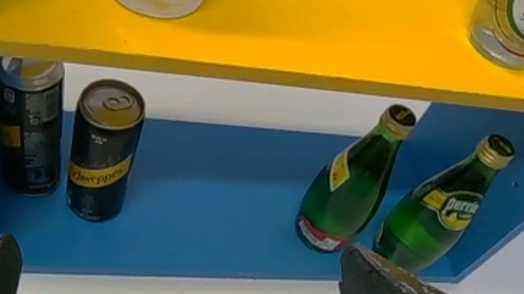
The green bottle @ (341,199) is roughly 6 cm across.
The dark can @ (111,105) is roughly 5 cm across.
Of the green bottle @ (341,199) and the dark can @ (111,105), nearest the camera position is the dark can.
